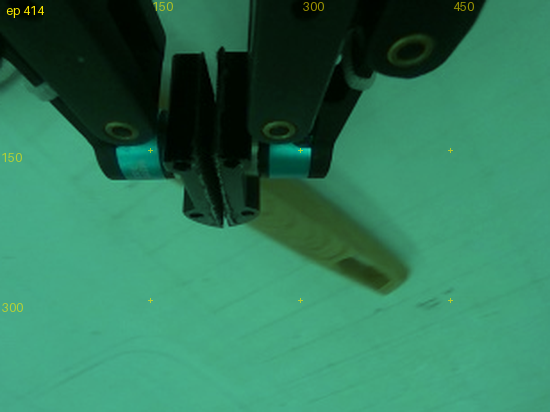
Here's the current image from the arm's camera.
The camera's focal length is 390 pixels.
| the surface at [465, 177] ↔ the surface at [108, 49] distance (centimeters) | 12.0 |
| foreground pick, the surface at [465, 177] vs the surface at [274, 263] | surface at [465, 177] |
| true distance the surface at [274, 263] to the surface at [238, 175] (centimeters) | 8.0 |
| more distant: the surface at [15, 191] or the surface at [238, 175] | surface at [15, 191] |
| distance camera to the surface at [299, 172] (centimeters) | 8.4 |
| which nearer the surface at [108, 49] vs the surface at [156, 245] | surface at [108, 49] |
